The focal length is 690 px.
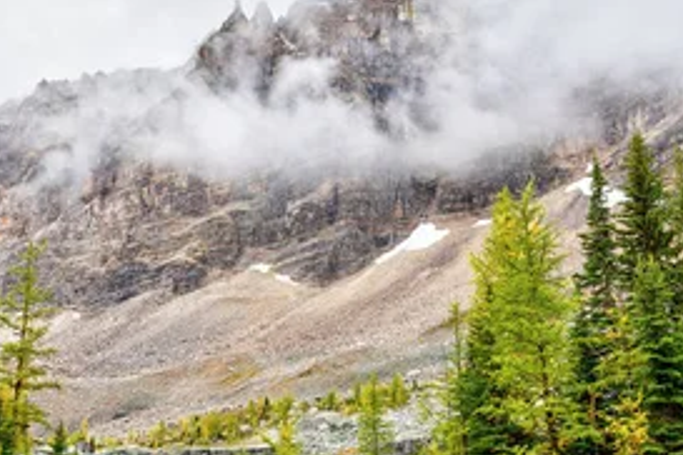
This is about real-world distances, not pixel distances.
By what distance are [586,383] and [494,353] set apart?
3.60 metres

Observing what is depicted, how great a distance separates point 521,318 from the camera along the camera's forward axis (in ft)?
85.1

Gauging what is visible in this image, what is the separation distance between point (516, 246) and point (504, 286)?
6.35 feet

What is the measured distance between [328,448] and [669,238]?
5658 centimetres

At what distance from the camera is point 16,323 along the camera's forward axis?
33156 mm

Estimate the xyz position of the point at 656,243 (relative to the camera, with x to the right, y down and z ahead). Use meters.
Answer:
(13.24, 0.79, 30.09)

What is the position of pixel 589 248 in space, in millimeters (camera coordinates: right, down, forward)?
(10522, 1006, 30295)

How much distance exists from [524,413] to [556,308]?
13.2 ft

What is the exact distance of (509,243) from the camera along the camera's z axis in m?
28.2

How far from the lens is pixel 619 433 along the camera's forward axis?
941 inches

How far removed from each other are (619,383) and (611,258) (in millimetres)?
6465

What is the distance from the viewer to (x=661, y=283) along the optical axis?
25.6 meters

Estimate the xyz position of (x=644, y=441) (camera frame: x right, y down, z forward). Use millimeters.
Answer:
(10211, 7341, 23833)

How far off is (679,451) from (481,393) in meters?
7.42

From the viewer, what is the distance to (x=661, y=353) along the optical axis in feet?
82.2

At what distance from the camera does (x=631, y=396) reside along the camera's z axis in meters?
24.8

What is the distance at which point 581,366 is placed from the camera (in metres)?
27.5

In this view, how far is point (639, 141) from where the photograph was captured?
31031mm
